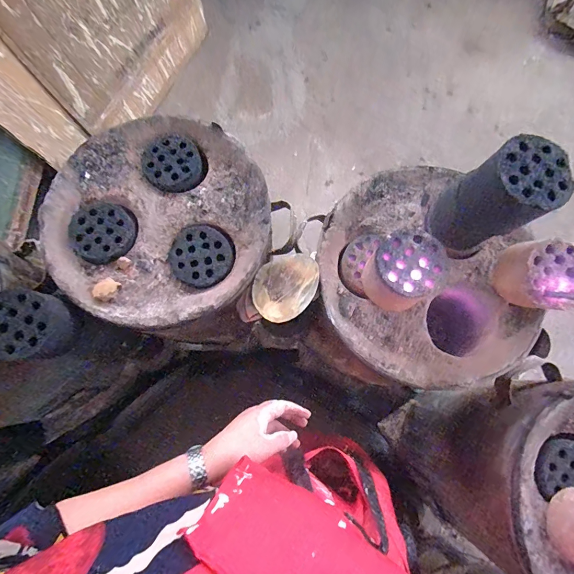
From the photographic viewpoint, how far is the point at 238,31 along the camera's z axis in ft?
5.704

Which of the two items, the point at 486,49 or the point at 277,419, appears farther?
the point at 486,49

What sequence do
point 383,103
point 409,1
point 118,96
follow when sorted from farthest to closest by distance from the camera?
point 409,1
point 383,103
point 118,96

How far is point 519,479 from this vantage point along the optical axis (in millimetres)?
516

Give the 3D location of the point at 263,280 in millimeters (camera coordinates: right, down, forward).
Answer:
(-39, -11, 604)

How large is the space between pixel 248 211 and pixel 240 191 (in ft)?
0.132

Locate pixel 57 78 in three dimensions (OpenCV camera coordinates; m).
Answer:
(-0.784, -0.714, 1.229)

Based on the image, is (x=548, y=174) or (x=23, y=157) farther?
(x=23, y=157)

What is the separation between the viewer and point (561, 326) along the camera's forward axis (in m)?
1.466

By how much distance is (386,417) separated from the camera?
1027 mm

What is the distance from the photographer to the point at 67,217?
59.7 centimetres

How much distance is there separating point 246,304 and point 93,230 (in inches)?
10.70

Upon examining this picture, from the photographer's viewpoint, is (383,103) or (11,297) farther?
(383,103)

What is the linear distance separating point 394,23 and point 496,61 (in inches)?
21.32

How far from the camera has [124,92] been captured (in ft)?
4.833

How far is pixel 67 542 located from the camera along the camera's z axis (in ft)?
0.699

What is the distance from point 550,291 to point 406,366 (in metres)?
0.219

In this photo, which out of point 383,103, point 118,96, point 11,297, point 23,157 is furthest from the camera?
point 383,103

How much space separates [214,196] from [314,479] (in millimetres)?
459

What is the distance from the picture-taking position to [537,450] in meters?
0.531

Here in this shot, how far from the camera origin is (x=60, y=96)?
126.2 centimetres

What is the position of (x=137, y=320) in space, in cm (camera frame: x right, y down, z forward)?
(-22.9, 5.1, 54.8)

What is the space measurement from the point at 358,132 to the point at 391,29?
0.650 meters
